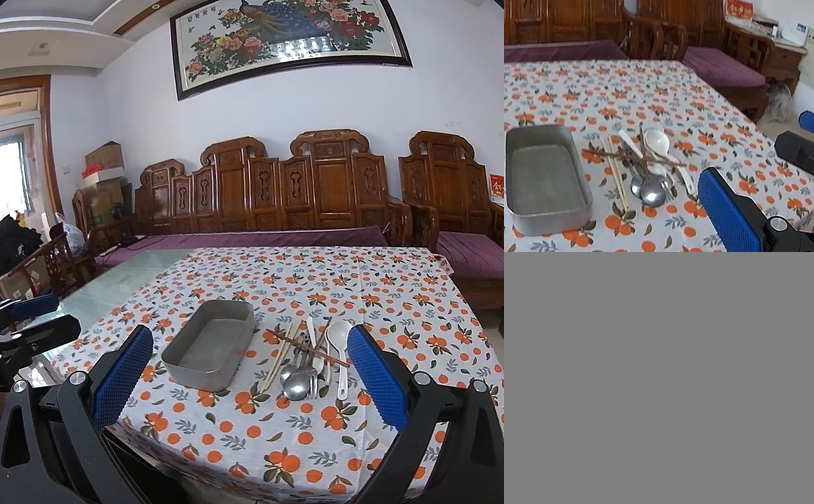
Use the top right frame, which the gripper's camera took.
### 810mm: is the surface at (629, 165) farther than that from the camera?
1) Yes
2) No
2)

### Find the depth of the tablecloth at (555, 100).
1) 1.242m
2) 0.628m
2)

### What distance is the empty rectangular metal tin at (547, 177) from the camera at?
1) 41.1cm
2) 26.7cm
1)

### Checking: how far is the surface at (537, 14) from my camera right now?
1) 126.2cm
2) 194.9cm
1)

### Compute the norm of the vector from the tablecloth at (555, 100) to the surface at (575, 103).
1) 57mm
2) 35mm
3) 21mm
1)

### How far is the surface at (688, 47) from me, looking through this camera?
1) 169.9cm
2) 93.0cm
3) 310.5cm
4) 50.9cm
1)

